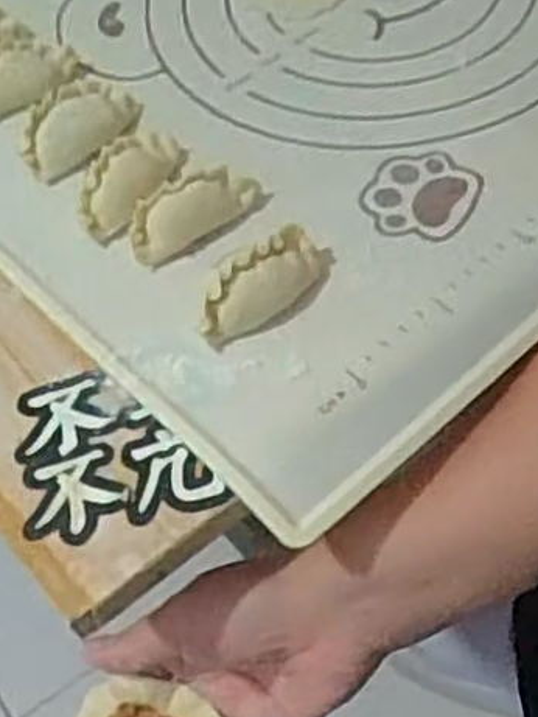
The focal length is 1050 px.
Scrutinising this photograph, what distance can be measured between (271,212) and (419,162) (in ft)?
0.223

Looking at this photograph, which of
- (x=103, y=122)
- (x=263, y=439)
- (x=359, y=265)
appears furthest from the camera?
(x=103, y=122)

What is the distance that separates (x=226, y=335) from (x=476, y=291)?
0.329ft

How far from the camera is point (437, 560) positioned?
0.390 m

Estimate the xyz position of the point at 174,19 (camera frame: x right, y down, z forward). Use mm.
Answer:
(-45, -169, 550)

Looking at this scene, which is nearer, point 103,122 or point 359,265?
point 359,265

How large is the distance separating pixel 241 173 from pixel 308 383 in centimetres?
10.9

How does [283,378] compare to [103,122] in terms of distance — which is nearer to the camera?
[283,378]

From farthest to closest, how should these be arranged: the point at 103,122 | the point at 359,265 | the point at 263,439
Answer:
the point at 103,122
the point at 359,265
the point at 263,439

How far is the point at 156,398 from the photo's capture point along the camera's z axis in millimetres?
405

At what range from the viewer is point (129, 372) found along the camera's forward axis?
0.414 m

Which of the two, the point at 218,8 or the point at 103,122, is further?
the point at 218,8

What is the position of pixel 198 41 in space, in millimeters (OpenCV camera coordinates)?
(-33, -155, 534)

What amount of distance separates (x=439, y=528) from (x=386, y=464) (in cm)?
3.4

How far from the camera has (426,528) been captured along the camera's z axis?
1.285 feet

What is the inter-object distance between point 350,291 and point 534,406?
8.7cm

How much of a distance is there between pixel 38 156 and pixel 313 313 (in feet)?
0.488

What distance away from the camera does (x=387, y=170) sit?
1.502ft

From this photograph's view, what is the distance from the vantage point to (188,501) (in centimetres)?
37.9

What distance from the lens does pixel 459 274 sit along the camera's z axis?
416mm

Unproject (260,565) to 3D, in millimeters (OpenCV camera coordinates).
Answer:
(-3, 86, 432)

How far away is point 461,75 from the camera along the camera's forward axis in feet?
1.607

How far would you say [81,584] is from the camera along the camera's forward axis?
0.364 meters
